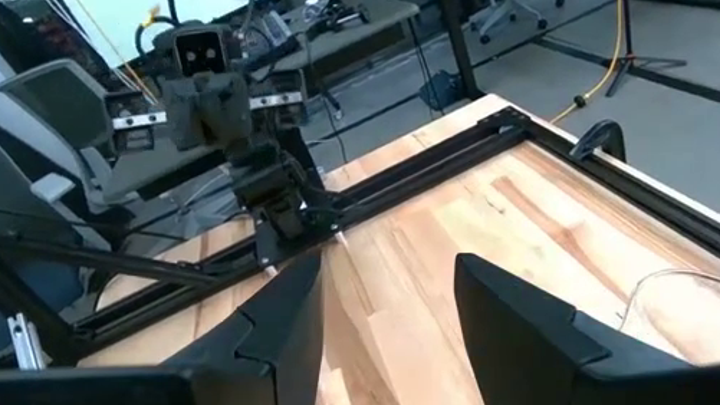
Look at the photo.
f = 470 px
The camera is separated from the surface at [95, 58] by 282 cm.
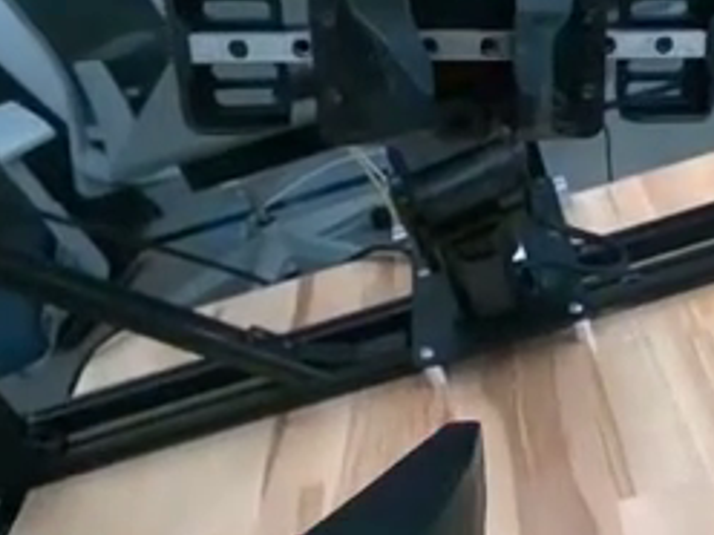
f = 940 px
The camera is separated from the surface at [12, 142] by 172 cm.
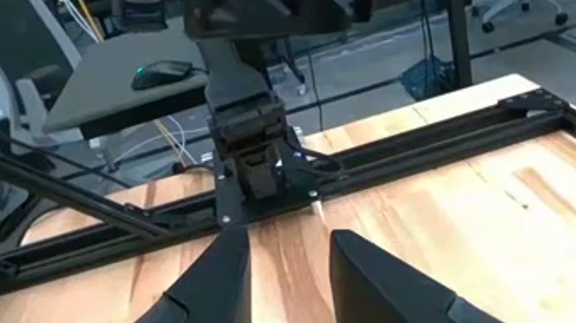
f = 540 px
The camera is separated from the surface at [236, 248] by 9 cm.
